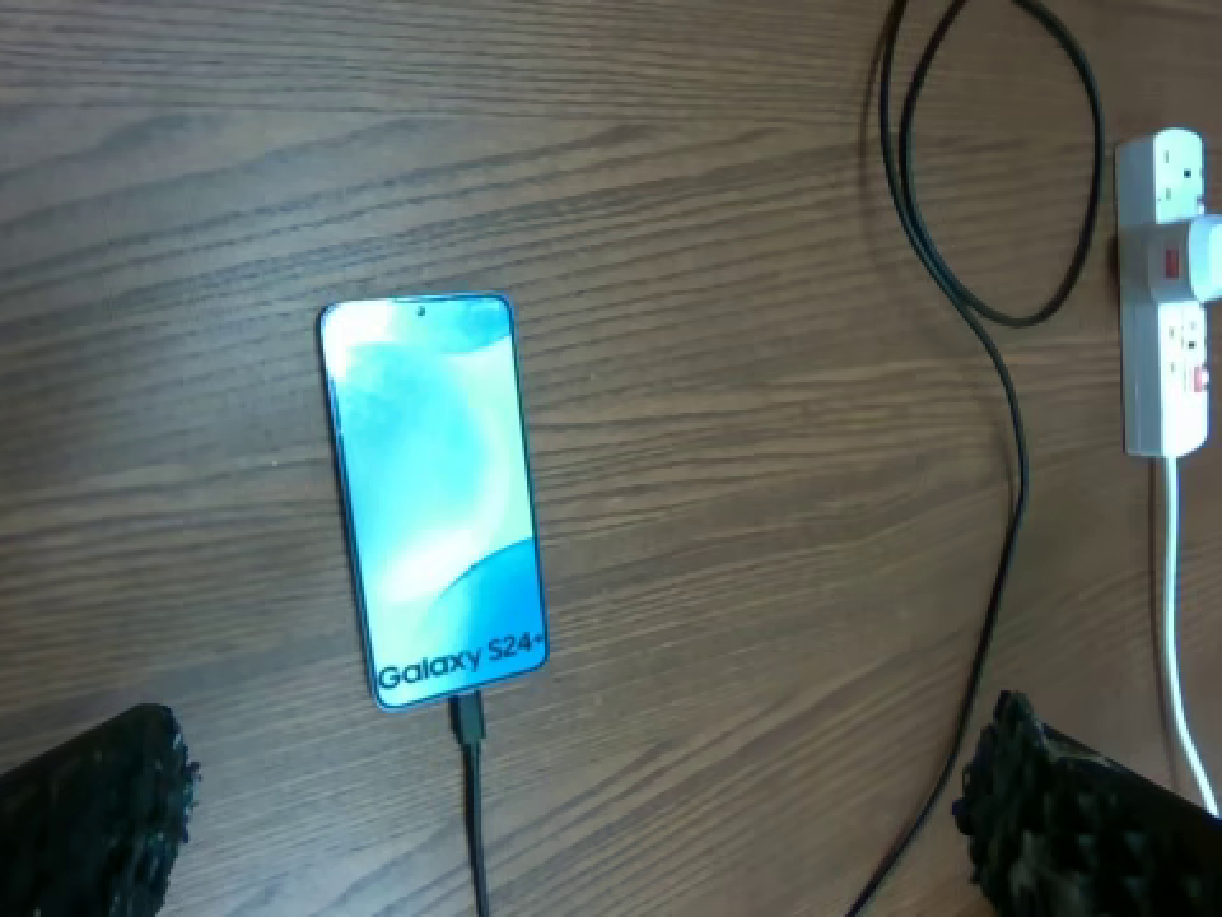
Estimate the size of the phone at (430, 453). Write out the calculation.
Real size ≈ 15.6 cm
Endpoints: (412, 299), (458, 691)
Size in the image = √((458 - 412)² + (691 - 299)²) = 395 px
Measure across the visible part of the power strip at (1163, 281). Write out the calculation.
Real size ≈ 20.3 cm
Endpoints: (1158, 134), (1170, 457)
Size in the image = √((1170 - 1158)² + (457 - 134)²) = 323 px
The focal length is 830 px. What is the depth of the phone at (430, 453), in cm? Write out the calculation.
Distance from the camera = focal length · real size / size in the image = 830 · 15.6 / 395 = 32.8 cm
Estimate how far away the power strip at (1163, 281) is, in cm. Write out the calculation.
Distance from the camera = focal length · real size / size in the image = 830 · 20.3 / 323 = 52.2 cm
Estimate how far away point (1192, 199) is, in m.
0.524
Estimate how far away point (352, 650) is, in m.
0.322
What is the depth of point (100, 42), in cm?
26.8
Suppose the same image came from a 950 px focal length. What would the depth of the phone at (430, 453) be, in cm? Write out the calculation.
Distance from the camera = focal length · real size / size in the image = 950 · 15.6 / 395 = 37.5 cm
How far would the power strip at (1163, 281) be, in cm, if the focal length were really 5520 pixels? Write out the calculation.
Distance from the camera = focal length · real size / size in the image = 5520 · 20.3 / 323 = 346.9 cm
